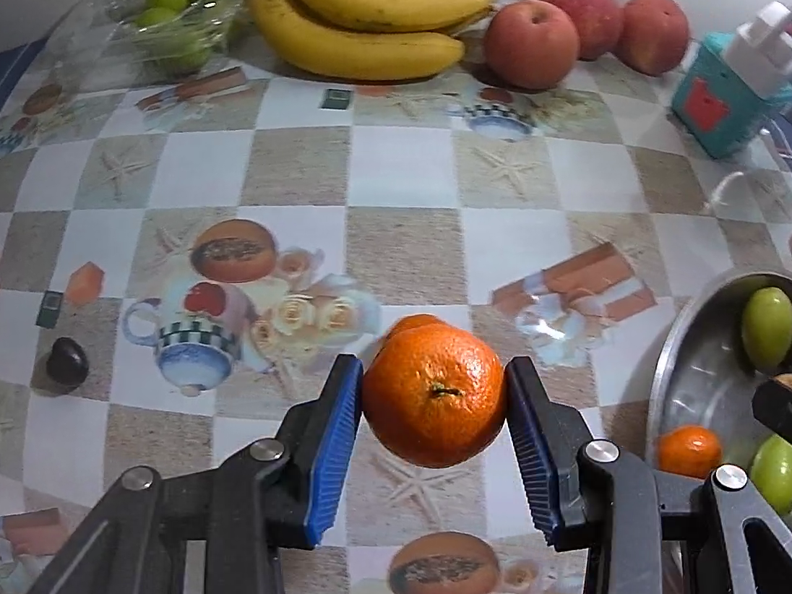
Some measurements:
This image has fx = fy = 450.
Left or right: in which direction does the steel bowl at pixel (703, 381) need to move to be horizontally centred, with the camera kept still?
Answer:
Left.
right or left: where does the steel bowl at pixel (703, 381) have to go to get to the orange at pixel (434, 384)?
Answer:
Left.
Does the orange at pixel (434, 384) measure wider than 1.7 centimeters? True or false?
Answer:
True.
